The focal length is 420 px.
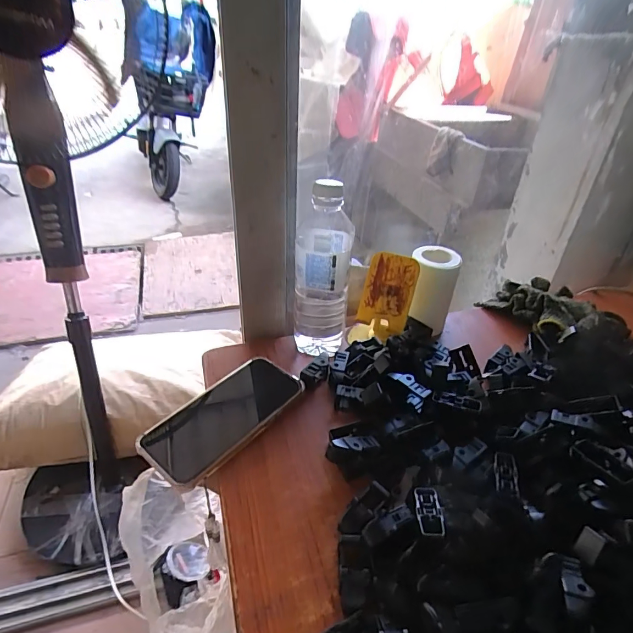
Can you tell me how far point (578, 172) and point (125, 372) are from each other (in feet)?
3.673

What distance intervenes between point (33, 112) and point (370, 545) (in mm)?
838

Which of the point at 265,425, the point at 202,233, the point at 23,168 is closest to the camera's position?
the point at 265,425

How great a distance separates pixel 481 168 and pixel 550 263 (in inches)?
15.21

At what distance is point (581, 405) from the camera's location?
43.1cm

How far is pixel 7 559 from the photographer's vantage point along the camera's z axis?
871 mm

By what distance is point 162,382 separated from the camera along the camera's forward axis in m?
1.001

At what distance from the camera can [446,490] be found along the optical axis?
0.347m

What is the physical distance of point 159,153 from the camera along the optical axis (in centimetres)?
241.8

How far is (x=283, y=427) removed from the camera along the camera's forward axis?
1.442ft

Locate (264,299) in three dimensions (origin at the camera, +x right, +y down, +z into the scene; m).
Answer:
(-0.068, -0.022, 0.547)

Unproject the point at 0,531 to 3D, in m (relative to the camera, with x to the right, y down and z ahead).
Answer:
(-0.700, 0.476, 0.921)

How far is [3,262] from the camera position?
6.000 ft

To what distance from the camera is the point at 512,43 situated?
208.3 cm

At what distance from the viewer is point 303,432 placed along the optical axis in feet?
1.440

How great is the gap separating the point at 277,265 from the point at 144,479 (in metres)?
0.427

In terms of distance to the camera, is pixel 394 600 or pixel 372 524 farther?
pixel 372 524

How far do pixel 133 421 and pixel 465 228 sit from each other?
1137 millimetres

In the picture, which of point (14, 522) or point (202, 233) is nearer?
point (14, 522)

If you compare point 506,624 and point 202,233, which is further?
point 202,233

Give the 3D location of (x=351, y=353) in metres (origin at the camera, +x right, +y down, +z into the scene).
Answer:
(0.043, 0.046, 0.514)

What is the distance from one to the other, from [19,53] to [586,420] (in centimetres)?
85.3

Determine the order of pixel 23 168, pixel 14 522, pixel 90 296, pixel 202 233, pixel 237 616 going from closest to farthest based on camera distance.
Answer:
1. pixel 237 616
2. pixel 23 168
3. pixel 14 522
4. pixel 90 296
5. pixel 202 233
